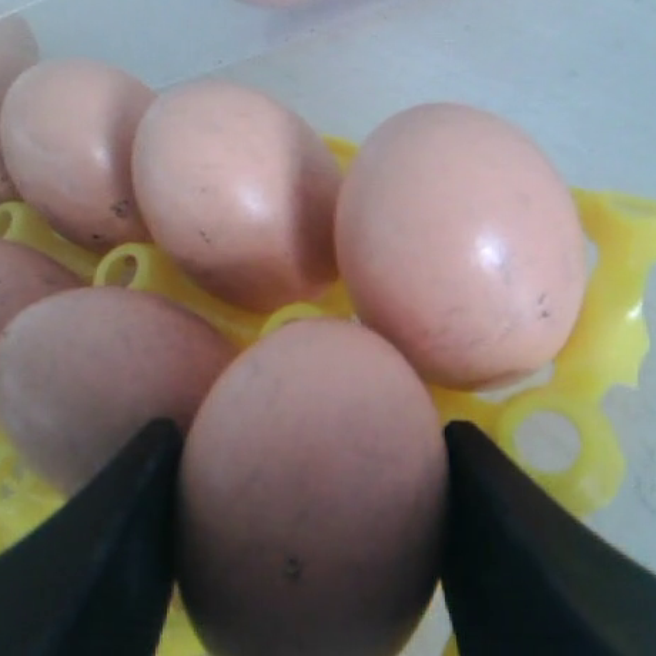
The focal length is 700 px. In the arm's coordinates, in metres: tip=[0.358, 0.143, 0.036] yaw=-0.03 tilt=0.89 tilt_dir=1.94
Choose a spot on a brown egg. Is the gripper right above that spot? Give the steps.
Brown egg: pixel (313, 478)
Where the gripper would land: (312, 472)
Error right in the picture ~ 0.012 m
Error up in the picture ~ -0.006 m
Picture right, in the arm's axes = (cos(yaw), sin(yaw)) = (cos(-0.03), sin(-0.03)) = (1.000, -0.030)
Picture up, in the arm's axes = (-sin(yaw), cos(yaw)) = (0.030, 1.000)
Move = error right * picture right + error up * picture up = 0.012 * (1.000, -0.030) + (-0.006) * (0.030, 1.000) = (0.012, -0.006) m
Target = tip + move = (0.358, 0.143) + (0.012, -0.006) = (0.370, 0.137) m
Length of the move = sqrt(0.012**2 + (-0.006)**2) = 0.013 m
Lined up (within 0.02 m)? 0.013 < 0.02, so yes
